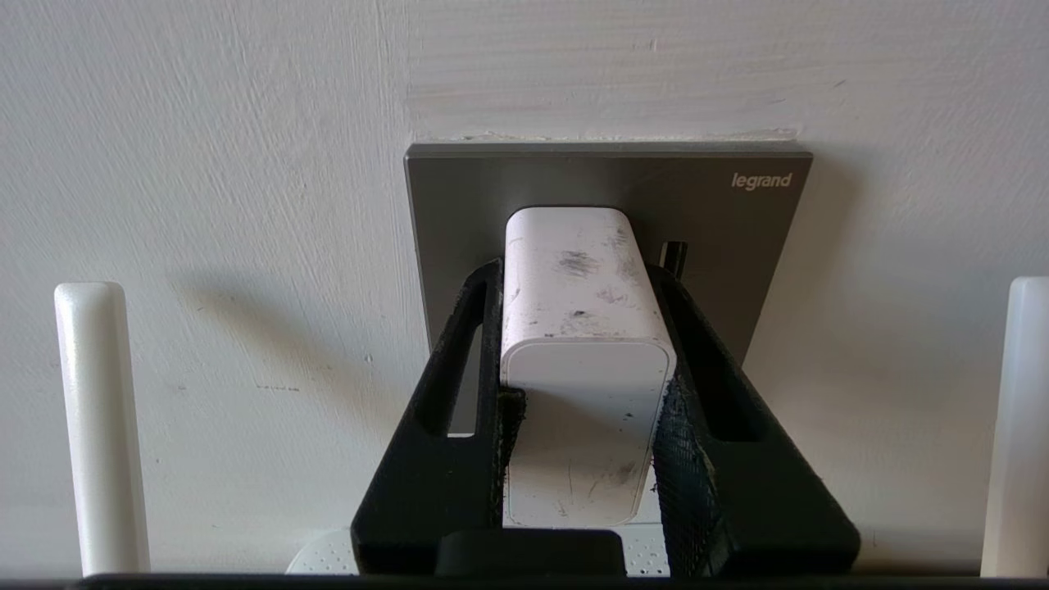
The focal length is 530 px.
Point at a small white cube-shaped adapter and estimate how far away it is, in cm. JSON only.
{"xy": [588, 359], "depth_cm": 8.9}
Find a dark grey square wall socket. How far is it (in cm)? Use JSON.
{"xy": [708, 195], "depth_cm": 11.5}
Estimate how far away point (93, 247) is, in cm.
12.9
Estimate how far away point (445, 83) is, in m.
0.108
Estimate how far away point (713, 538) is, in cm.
7.1
